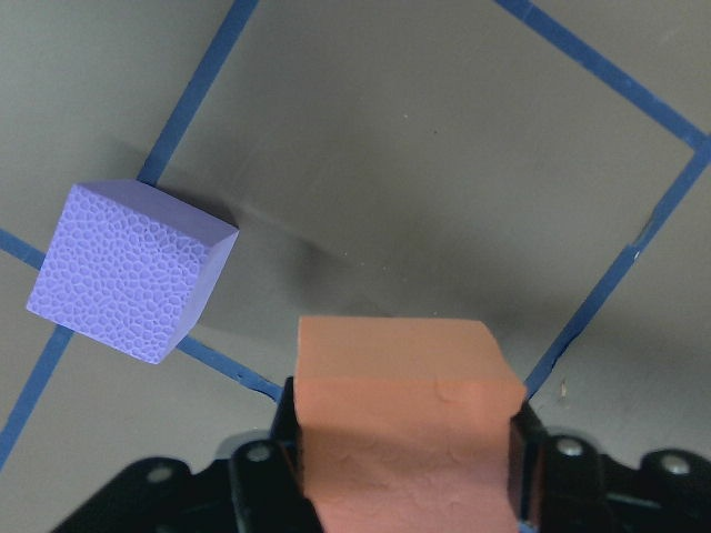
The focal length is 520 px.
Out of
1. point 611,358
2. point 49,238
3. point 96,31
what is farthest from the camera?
point 611,358

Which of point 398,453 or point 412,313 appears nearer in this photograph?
point 398,453

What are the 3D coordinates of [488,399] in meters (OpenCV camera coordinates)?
(0.032, 0.035, 0.135)

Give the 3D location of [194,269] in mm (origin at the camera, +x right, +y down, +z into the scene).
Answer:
(-70, 2, 215)

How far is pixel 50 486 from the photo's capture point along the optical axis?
11.89 inches

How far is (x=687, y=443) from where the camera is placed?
311 mm

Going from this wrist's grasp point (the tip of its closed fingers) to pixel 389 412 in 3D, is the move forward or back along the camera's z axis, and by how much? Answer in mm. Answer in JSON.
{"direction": "back", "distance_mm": 24}

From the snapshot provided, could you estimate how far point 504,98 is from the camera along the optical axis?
0.264m

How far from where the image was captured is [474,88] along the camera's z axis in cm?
26.3

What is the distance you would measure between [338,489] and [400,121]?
0.186 metres

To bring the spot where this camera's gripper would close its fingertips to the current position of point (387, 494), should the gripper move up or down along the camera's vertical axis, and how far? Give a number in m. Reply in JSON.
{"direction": "down", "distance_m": 0.023}

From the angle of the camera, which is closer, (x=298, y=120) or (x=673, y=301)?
(x=298, y=120)

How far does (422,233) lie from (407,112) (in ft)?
0.207

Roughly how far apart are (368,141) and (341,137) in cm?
1.4

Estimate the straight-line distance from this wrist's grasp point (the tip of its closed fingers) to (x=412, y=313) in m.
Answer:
0.129

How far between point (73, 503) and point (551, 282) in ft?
1.000

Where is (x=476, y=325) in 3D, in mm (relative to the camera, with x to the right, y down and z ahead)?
(39, 22, 183)

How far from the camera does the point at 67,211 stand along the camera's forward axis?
0.681ft

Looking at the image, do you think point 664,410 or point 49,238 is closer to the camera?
point 49,238

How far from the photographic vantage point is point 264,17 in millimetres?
252

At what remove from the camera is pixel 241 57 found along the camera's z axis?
256mm

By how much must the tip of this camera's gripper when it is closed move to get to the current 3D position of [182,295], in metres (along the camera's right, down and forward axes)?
(-0.087, -0.026, 0.057)

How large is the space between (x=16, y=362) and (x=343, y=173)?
0.209 m

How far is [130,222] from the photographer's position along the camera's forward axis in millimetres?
210

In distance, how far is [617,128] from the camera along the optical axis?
269mm

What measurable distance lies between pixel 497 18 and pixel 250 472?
0.241m

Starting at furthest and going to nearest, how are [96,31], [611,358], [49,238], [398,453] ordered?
1. [611,358]
2. [49,238]
3. [96,31]
4. [398,453]
